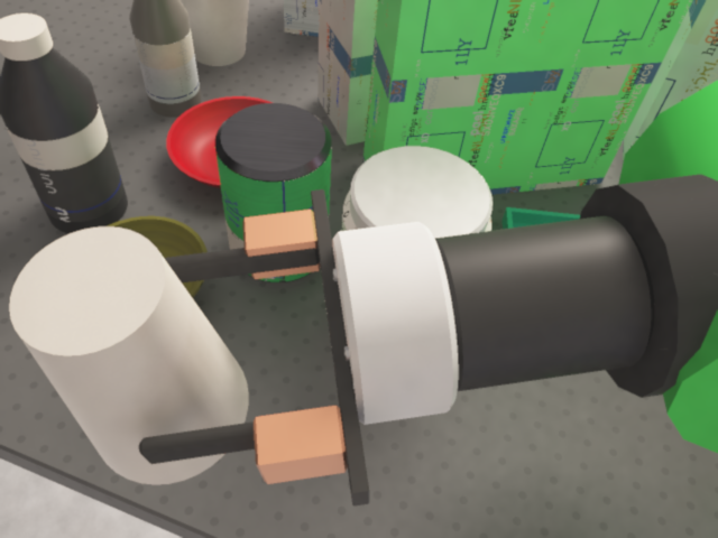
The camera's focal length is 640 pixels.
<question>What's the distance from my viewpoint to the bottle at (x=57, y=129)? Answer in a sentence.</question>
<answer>As far as I can tell, the bottle at (x=57, y=129) is 0.409 metres from the camera.</answer>
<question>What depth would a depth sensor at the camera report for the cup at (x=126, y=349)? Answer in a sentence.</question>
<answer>Measured from the camera, the cup at (x=126, y=349) is 0.194 metres away.</answer>
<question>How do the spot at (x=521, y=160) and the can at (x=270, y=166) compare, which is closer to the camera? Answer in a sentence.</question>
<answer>The nearer to the camera, of the spot at (x=521, y=160) and the can at (x=270, y=166), is the can at (x=270, y=166).</answer>
